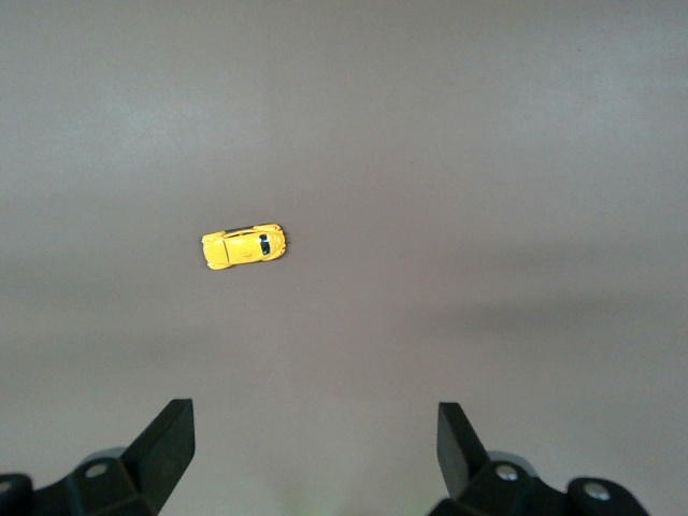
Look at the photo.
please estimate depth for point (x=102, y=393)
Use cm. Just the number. 60.1
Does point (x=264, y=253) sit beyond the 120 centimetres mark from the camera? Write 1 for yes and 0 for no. 0
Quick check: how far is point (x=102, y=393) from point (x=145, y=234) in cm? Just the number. 25.1
